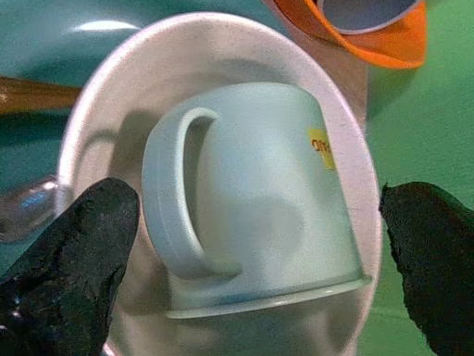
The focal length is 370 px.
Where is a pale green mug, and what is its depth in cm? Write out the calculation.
Location: (255, 191)
Opposite edges: (216, 89), (270, 306)
Span in the image = sqrt((270 - 216)^2 + (306 - 89)^2) = 224 px
Actual span ≈ 6.9 cm
Depth = focal length * actual span / span in the image = 370 * 6.9 / 224 = 11.4 cm
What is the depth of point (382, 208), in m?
0.104
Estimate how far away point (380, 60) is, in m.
0.224
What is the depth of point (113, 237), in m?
0.084
